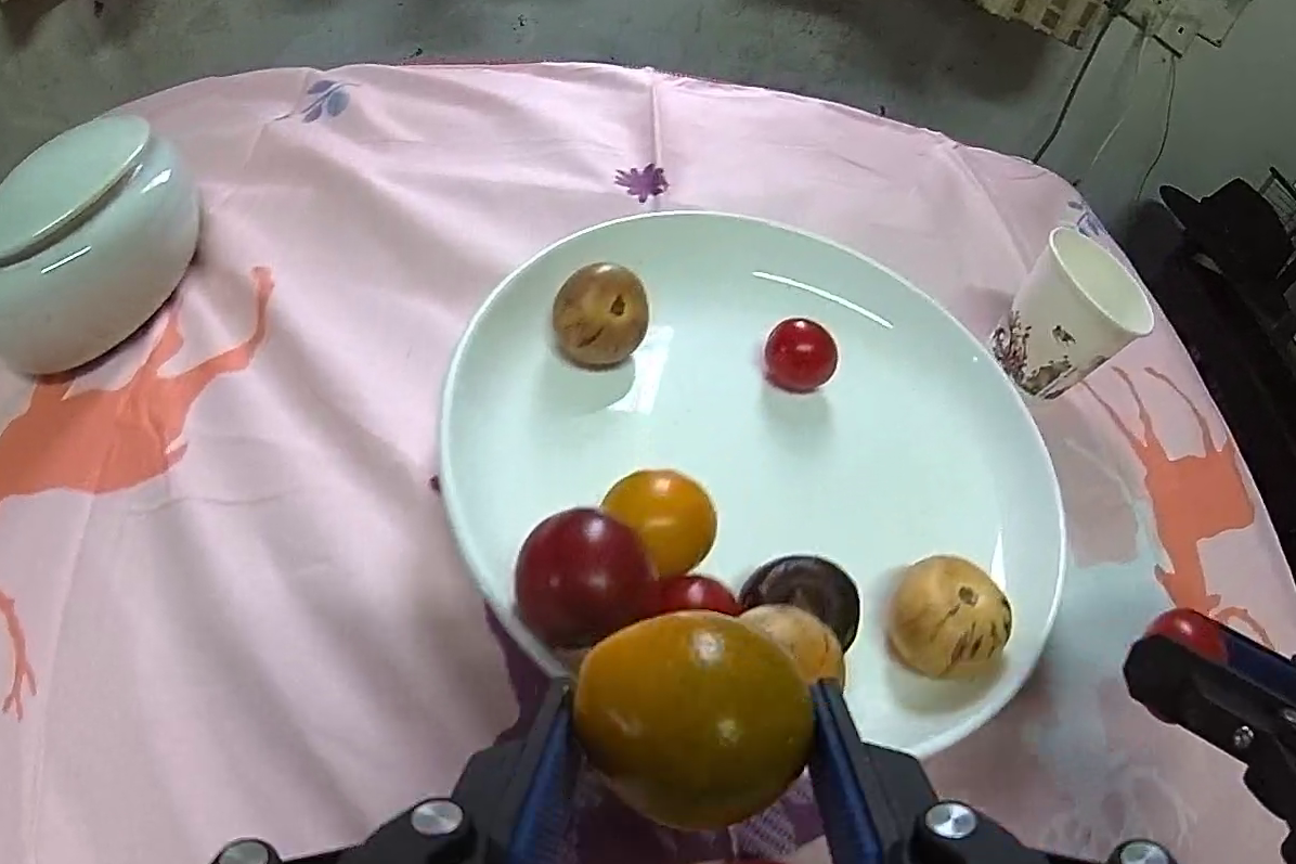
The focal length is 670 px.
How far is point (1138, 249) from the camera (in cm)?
105.8
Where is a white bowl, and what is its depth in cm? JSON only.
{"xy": [917, 454], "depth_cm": 29.3}
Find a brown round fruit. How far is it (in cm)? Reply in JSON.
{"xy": [597, 307], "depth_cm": 24.8}
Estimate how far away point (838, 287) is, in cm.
31.4
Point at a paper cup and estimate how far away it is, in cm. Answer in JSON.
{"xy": [1079, 307], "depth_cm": 26.9}
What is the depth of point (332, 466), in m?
0.225
